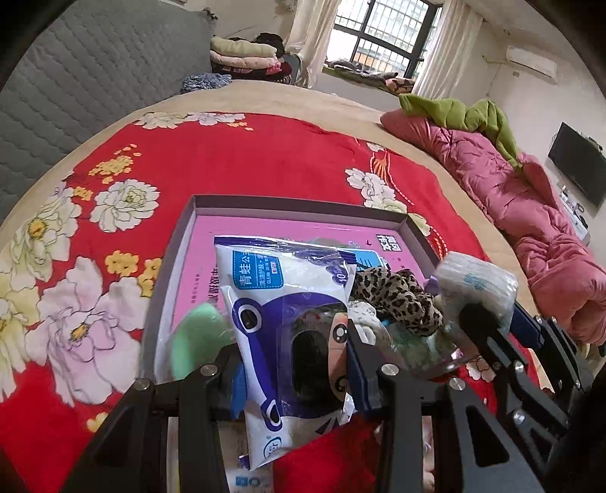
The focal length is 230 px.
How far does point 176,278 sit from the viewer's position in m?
0.195

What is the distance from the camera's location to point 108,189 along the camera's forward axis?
9.47 inches

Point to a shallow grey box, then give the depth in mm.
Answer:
(303, 207), 289 mm

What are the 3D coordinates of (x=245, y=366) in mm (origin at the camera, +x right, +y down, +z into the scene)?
(-22, 41, 87)

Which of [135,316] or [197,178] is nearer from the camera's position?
[135,316]

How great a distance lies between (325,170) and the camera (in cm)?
40.6

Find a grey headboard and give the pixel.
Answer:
(75, 83)

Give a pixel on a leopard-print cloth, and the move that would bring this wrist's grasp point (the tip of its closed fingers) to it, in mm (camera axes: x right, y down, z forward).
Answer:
(398,292), offset (78, -13, 44)

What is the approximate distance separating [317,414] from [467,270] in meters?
0.108

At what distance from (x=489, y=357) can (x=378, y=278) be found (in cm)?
10.6

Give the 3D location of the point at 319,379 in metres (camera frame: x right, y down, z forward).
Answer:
(0.008, 0.051, 0.095)

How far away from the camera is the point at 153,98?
620 mm

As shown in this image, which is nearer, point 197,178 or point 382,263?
point 382,263

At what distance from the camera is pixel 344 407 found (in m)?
0.097

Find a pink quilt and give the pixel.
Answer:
[530,211]

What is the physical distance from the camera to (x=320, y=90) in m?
2.122

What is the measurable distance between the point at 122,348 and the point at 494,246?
0.729 metres

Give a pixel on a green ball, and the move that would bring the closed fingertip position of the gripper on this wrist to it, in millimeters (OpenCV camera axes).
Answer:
(197, 338), offset (-63, 10, -1)

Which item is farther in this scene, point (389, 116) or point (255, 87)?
point (255, 87)

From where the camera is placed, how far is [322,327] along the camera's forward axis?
0.320 ft

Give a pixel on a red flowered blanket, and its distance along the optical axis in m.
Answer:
[245,159], 0.368 m

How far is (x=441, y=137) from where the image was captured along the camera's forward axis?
2.425 feet

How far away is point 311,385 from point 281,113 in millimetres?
799
